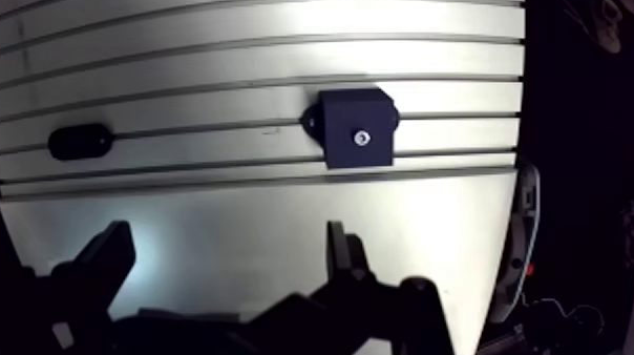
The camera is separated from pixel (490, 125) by 50.3 centimetres.
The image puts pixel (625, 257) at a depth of 170.1 centimetres.
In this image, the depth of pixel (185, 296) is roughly 57.7 centimetres.
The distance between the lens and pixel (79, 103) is 46.5 centimetres.
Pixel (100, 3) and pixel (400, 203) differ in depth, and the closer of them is pixel (100, 3).
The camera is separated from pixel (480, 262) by 57.3 centimetres.
